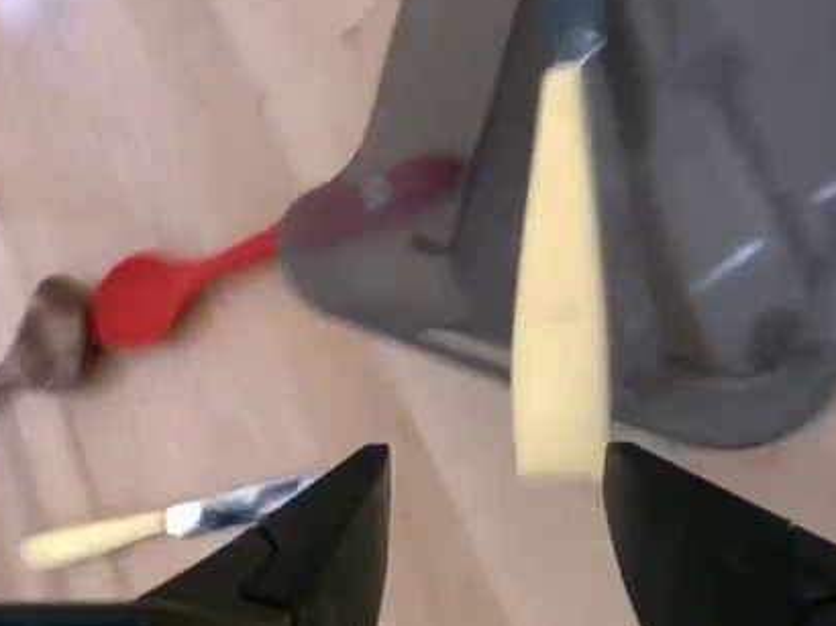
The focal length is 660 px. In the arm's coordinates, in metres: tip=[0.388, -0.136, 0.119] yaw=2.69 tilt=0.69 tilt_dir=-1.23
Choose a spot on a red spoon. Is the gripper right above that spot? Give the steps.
Red spoon: pixel (149, 290)
Spot straight below the gripper: (546, 462)
Error right in the image: about -0.220 m
Error up in the image: about 0.070 m
Image right, in the arm's axes = (cos(yaw), sin(yaw)) = (cos(2.69), sin(2.69)) = (-0.900, 0.436)
Image up, in the arm's axes = (-sin(yaw), cos(yaw)) = (-0.436, -0.900)
Move = error right * image right + error up * image up = -0.220 * (-0.900, 0.436) + 0.070 * (-0.436, -0.900) = (0.167, -0.159) m
New position = tip + move = (0.388, -0.136) + (0.167, -0.159) = (0.555, -0.295) m
Distance to move = sqrt(0.167^2 + (-0.159)^2) = 0.231 m
Lined up (within 0.02 m)? 0.231 >= 0.02, so no
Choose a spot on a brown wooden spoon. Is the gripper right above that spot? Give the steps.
Brown wooden spoon: pixel (49, 359)
Spot straight below the gripper: (546, 462)
Error right in the image: about -0.290 m
Error up in the image: about 0.041 m
Image right, in the arm's axes = (cos(yaw), sin(yaw)) = (cos(2.69), sin(2.69)) = (-0.900, 0.436)
Image up, in the arm's axes = (-sin(yaw), cos(yaw)) = (-0.436, -0.900)
Move = error right * image right + error up * image up = -0.290 * (-0.900, 0.436) + 0.041 * (-0.436, -0.900) = (0.243, -0.163) m
New position = tip + move = (0.388, -0.136) + (0.243, -0.163) = (0.631, -0.299) m
Distance to move = sqrt(0.243^2 + (-0.163)^2) = 0.293 m
Lined up (within 0.02 m)? 0.293 >= 0.02, so no
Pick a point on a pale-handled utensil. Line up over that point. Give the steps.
Pale-handled utensil: pixel (58, 547)
Spot straight below the gripper: (546, 462)
Error right in the image: about -0.295 m
Error up in the image: about -0.055 m
Image right, in the arm's axes = (cos(yaw), sin(yaw)) = (cos(2.69), sin(2.69)) = (-0.900, 0.436)
Image up, in the arm's axes = (-sin(yaw), cos(yaw)) = (-0.436, -0.900)
Move = error right * image right + error up * image up = -0.295 * (-0.900, 0.436) + (-0.055) * (-0.436, -0.900) = (0.289, -0.079) m
New position = tip + move = (0.388, -0.136) + (0.289, -0.079) = (0.677, -0.215) m
Distance to move = sqrt(0.289^2 + (-0.079)^2) = 0.300 m
Lined up before the move (within 0.02 m)? 0.300 >= 0.02, so no
